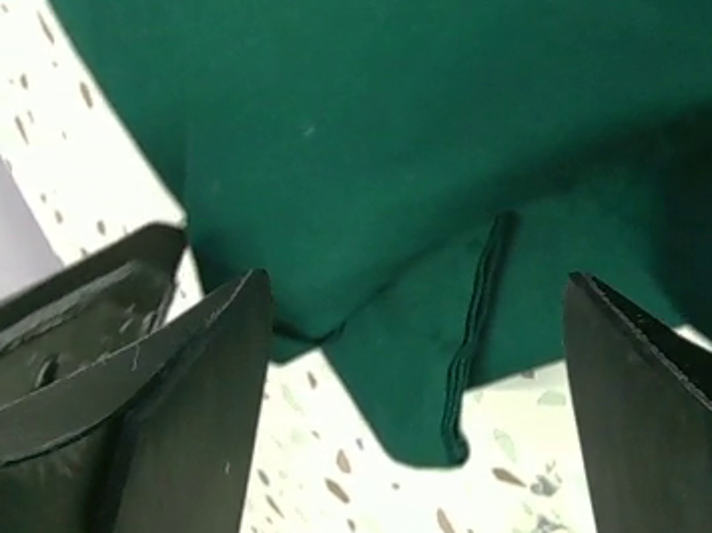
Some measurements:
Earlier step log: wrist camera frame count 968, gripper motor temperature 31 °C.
[request] Compare point <91, 129> with the spot at <450, 369>: which one is closer to the camera?
[reply] the spot at <450, 369>
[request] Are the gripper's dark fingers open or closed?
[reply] Open
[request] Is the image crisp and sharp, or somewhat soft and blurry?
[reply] Somewhat soft and blurry
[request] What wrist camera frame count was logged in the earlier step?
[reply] The logged wrist camera frame count was 968.
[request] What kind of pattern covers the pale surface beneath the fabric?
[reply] Scattered small flecks or leaf-like specks
